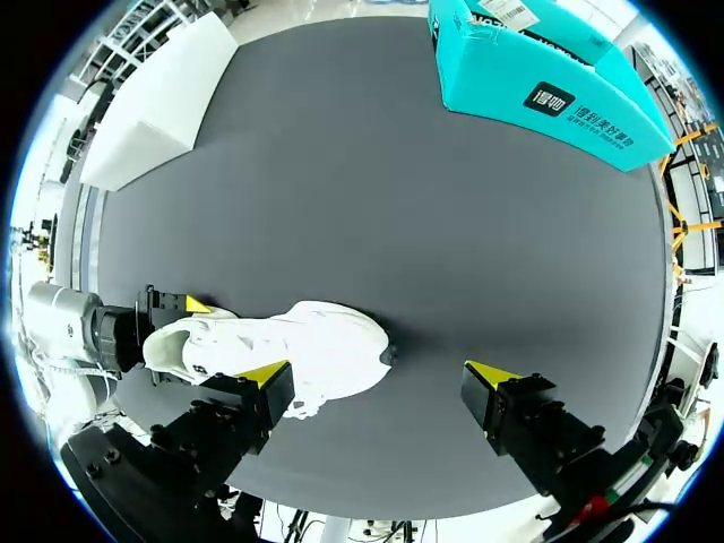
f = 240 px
**Question:** Tell me how far into the scene the point at x=201, y=255 sits, measured from the camera.
(a) 998 millimeters (b) 272 millimeters (c) 521 millimeters
**Answer:** (b)

**Question:** Tell me how far into the scene the point at x=325, y=234 sits, measured from the camera.
(a) 369 millimeters (b) 263 millimeters
**Answer:** (b)

**Question:** Tell me how far into the scene the point at x=320, y=421 sits, measured from the camera.
(a) 123 millimeters (b) 270 millimeters
**Answer:** (b)

**Question:** Tell me how far into the scene the point at x=506, y=189 sits, measured from the camera.
(a) 161 millimeters (b) 251 millimeters (c) 103 millimeters
**Answer:** (b)

**Question:** Tell me how far into the scene the point at x=279, y=427 sits, measured from the camera.
(a) 441 millimeters (b) 273 millimeters
**Answer:** (b)

